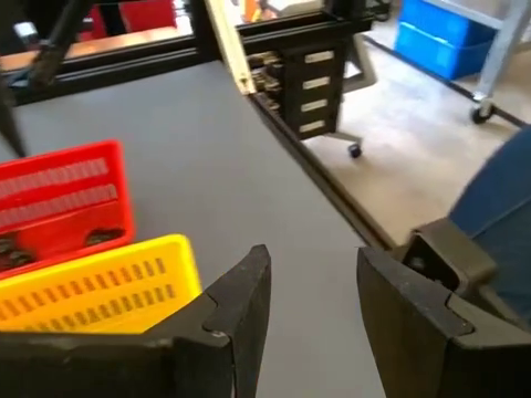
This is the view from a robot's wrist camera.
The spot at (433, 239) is 58 millimetres above the table.
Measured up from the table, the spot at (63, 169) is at 42 millimetres.
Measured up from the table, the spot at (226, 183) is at 0 millimetres.
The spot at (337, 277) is 0 millimetres above the table.
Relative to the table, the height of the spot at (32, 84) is 23 millimetres.
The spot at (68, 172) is 39 millimetres above the table.
